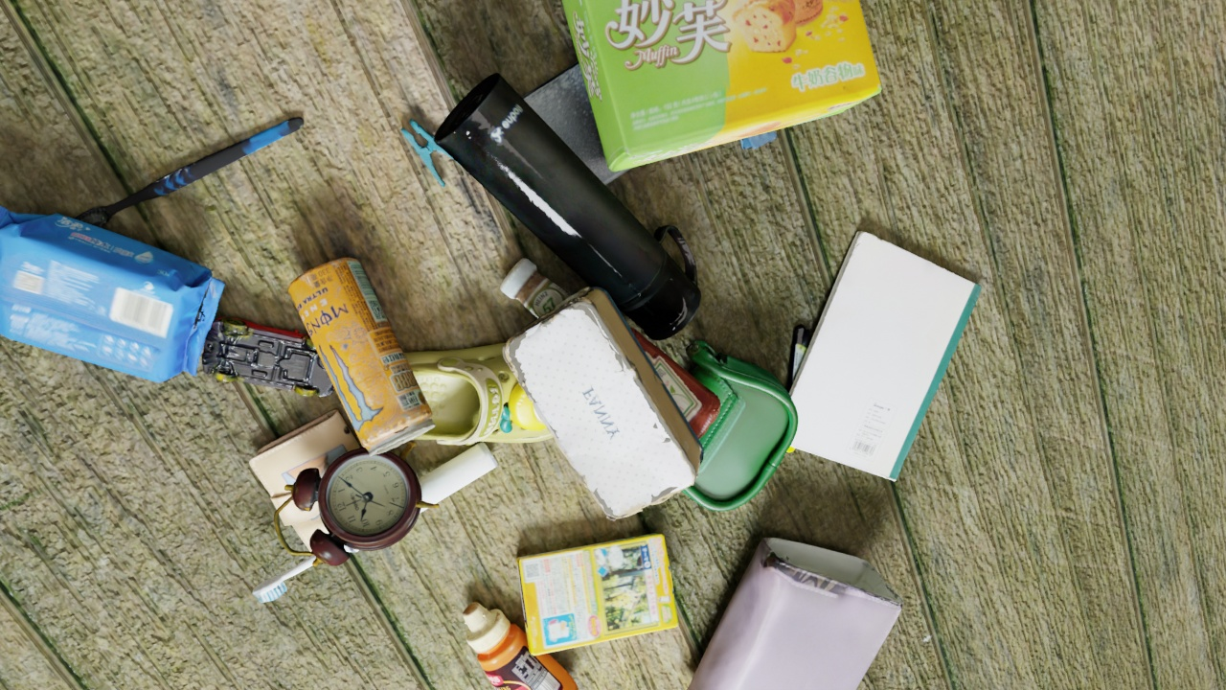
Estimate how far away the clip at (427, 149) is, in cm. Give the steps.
Edge pixels: (403, 128), (445, 185)
Physical size across the line of sight ~ 5.5 cm
Size in pixels = sqrt((445 - 403)**2 + (185 - 128)**2) = 71 px
Focal length ~ 880 px
Depth = focal length * physical size / size in pixels = 880 * 5.5 / 71 = 68.2 cm
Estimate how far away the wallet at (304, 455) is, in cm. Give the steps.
Edge pixels: (259, 448), (308, 545)
Physical size across the line of sight ~ 9.2 cm
Size in pixels = sqrt((308 - 259)**2 + (545 - 448)**2) = 109 px
Depth = focal length * physical size / size in pixels = 880 * 9.2 / 109 = 74.3 cm
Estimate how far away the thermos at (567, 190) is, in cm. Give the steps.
Edge pixels: (457, 106), (697, 312)
Physical size across the line of sight ~ 24.9 cm
Size in pixels = sqrt((697 - 457)**2 + (312 - 106)**2) = 316 px
Depth = focal length * physical size / size in pixels = 880 * 24.9 / 316 = 69.3 cm
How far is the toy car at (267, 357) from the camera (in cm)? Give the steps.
Edge pixels: (201, 356), (329, 379)
Physical size across the line of sight ~ 10.3 cm
Size in pixels = sqrt((329 - 201)**2 + (379 - 356)**2) = 130 px
Depth = focal length * physical size / size in pixels = 880 * 10.3 / 130 = 69.7 cm
